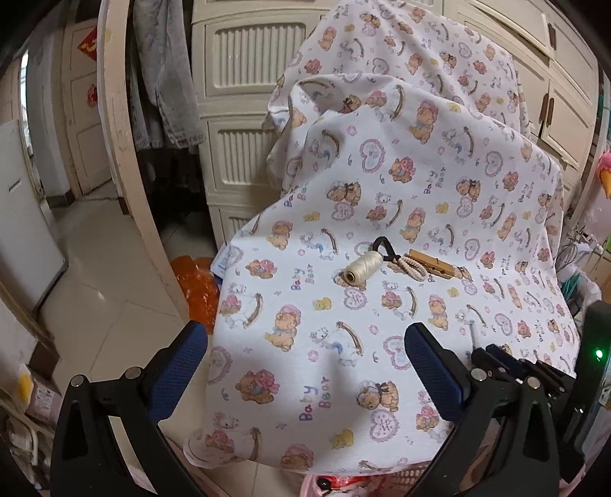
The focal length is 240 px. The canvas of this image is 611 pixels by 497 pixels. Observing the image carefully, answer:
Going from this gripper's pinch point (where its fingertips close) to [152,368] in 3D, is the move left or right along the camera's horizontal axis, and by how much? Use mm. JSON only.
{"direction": "left", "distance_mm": 55}

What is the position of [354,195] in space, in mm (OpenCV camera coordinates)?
(53, -62, 236)

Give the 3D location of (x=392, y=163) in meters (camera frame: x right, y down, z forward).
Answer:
(0.093, -0.096, 0.223)

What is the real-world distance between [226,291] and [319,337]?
0.104 m

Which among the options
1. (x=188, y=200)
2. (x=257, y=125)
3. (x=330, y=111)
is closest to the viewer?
(x=330, y=111)

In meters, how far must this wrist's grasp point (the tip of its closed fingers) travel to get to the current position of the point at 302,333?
0.080

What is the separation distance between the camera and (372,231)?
0.919ft

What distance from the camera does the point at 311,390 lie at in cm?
16.3

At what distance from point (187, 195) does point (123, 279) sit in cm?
50.1

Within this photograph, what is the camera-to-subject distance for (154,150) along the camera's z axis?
0.580m

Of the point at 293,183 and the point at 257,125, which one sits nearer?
the point at 293,183

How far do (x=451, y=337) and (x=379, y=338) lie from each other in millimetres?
85

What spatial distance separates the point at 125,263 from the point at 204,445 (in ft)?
3.187

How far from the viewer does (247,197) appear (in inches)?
22.84

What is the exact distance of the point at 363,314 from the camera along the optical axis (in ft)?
0.725

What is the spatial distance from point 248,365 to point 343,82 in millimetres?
299

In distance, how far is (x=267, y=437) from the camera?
0.432 feet

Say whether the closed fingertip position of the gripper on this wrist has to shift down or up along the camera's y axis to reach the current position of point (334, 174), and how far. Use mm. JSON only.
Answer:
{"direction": "up", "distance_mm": 112}

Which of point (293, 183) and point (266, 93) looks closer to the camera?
point (293, 183)

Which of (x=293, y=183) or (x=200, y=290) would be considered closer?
(x=293, y=183)

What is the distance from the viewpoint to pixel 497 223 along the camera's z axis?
25.1 cm

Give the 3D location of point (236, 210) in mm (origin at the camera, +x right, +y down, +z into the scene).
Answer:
(-185, -122, 612)

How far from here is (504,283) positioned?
0.260 meters

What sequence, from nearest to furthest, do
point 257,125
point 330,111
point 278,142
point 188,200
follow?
1. point 330,111
2. point 278,142
3. point 257,125
4. point 188,200

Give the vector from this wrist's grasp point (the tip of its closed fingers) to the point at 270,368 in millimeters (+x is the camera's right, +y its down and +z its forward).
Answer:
(-27, 58, 45)

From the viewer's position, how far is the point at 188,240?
0.933 meters

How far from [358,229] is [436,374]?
21.9cm
